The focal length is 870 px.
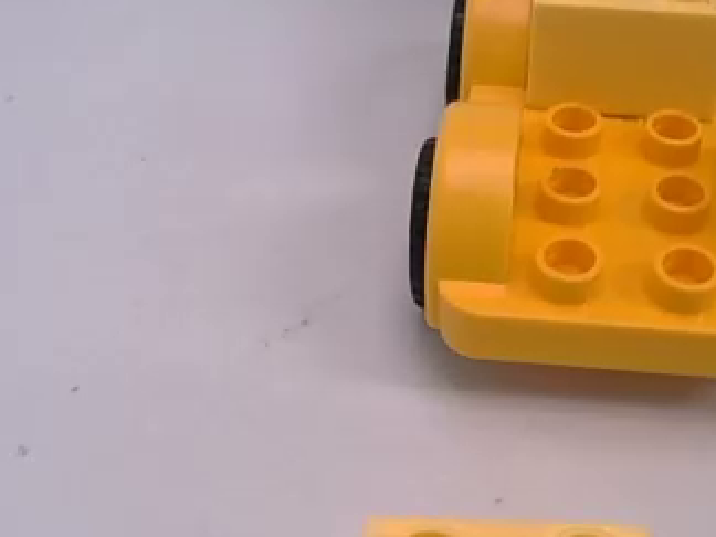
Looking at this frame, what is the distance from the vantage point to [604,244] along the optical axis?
121mm

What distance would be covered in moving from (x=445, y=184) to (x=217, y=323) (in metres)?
0.05

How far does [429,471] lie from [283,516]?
21mm

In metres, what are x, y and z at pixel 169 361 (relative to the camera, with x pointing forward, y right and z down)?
(0.138, -0.029, 0.015)

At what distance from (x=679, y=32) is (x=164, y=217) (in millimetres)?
93

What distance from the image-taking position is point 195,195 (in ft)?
0.55

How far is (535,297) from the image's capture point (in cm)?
11.7

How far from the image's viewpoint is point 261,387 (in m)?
0.13

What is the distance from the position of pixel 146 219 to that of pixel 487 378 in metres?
0.07

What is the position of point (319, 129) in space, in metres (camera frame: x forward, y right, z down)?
(0.180, -0.007, -0.027)

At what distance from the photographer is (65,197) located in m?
0.17

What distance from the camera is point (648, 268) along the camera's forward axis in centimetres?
11.7

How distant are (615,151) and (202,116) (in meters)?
0.09

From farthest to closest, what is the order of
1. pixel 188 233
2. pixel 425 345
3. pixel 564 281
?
pixel 188 233
pixel 425 345
pixel 564 281

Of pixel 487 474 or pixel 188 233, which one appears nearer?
pixel 487 474

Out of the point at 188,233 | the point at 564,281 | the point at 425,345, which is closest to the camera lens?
the point at 564,281

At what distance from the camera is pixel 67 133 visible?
183 millimetres

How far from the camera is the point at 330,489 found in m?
0.12

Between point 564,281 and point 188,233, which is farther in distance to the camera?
point 188,233

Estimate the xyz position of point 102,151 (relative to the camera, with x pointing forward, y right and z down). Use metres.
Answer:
(0.178, -0.048, -0.022)

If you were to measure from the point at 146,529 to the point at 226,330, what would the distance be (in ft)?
0.12

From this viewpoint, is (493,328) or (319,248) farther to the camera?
(319,248)

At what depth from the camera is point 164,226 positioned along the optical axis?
161 millimetres
